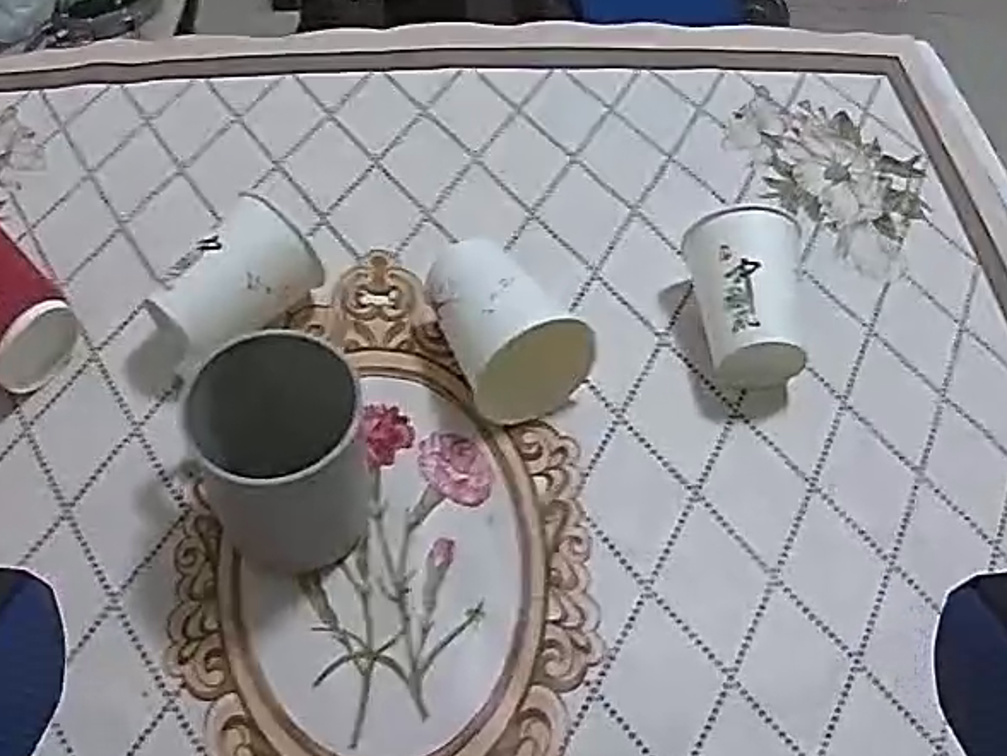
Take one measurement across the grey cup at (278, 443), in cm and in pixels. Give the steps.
Physical size ≈ 12.2 cm
Edge pixels: (259, 332), (301, 571)
Apparent size = √((301 - 259)² + (571 - 332)²) = 243 px
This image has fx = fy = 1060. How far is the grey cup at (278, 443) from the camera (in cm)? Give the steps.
Depth = focal length × physical size / apparent size = 1060 × 12.2 / 243 = 53.2 cm
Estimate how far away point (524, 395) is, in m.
0.581
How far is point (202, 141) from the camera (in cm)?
74.7
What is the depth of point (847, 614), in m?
0.517
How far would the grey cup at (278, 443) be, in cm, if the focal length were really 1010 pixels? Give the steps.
Depth = focal length × physical size / apparent size = 1010 × 12.2 / 243 = 50.7 cm
